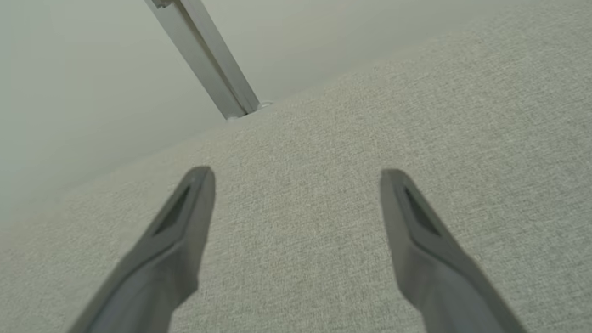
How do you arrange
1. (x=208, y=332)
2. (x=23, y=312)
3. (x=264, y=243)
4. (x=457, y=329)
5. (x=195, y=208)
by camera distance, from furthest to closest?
(x=23, y=312) → (x=264, y=243) → (x=208, y=332) → (x=195, y=208) → (x=457, y=329)

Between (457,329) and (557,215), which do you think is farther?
(557,215)

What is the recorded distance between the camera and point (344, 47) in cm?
70.7

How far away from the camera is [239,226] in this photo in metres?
0.300

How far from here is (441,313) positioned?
76 mm

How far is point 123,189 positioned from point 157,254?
0.390 m

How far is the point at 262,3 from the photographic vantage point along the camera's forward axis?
661 millimetres

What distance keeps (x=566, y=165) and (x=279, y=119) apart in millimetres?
244

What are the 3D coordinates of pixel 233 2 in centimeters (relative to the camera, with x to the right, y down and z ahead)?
(-10.0, -26.2, 65.8)

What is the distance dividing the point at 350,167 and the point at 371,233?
0.206 ft

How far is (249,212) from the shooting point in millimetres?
306

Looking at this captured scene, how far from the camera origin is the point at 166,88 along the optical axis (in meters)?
0.745

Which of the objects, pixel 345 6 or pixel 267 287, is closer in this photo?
pixel 267 287

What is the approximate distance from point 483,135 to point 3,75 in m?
0.795

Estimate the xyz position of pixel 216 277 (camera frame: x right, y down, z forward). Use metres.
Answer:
(-0.051, 0.071, 0.272)

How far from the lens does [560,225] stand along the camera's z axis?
0.672 feet

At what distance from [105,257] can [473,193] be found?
285 mm

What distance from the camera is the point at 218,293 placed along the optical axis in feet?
0.858

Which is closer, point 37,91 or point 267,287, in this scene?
point 267,287

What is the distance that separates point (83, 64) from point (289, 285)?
643 mm

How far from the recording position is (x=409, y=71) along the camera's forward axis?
37.4 cm

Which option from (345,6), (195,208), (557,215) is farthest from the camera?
(345,6)

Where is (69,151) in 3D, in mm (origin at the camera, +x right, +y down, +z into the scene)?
(-451, -29, 818)
